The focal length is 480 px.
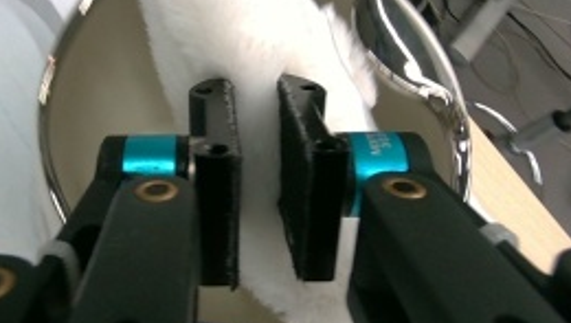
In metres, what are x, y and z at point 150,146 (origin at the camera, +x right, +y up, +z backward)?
(-0.025, 0.003, -0.087)

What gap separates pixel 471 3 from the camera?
5.585 feet

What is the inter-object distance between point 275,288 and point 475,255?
0.058 meters

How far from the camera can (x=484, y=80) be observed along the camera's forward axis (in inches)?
60.49

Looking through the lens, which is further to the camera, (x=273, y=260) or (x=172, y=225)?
(x=273, y=260)

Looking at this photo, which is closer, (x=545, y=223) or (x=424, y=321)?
(x=424, y=321)

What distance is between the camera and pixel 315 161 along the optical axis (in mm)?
86

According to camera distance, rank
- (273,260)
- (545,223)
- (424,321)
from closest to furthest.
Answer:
(424,321) → (273,260) → (545,223)

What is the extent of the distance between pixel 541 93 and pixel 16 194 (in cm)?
174.7

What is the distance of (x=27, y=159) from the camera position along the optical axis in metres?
0.186

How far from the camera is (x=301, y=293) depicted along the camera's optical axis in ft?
0.369

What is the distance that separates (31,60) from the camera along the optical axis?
204 millimetres

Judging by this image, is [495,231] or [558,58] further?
[558,58]

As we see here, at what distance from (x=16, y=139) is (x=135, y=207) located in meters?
0.150

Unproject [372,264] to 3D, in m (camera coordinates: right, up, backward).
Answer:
(0.013, -0.016, -0.078)

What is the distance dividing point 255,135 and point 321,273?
1.27 inches

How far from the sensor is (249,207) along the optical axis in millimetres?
108

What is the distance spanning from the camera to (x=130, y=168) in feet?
0.275

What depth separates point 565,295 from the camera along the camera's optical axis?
6.7cm

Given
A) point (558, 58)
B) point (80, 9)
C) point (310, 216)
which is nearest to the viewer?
point (310, 216)

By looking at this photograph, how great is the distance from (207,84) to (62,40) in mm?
60

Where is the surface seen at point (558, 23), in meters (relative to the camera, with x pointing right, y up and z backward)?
(0.999, 0.516, -1.910)
